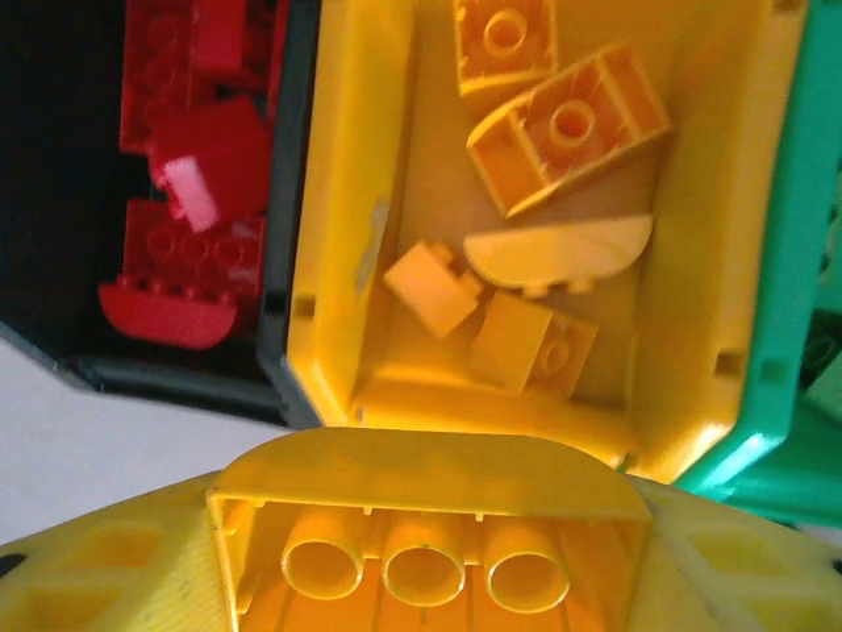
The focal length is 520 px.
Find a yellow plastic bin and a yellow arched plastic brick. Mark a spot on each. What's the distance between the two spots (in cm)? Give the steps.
Yellow plastic bin: pixel (392, 181), depth ≈ 19.1 cm
Yellow arched plastic brick: pixel (576, 253), depth ≈ 17.5 cm
Difference in the image plane ≈ 6.9 cm
Depth difference = 19.1 - 17.5 = 1.6 cm
Straight-line distance = √(difference in the image plane² + depth difference²) = √(6.9² + 1.6²) = 7.1 cm
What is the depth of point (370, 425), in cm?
18.2
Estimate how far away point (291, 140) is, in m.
0.146
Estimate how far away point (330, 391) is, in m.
0.163
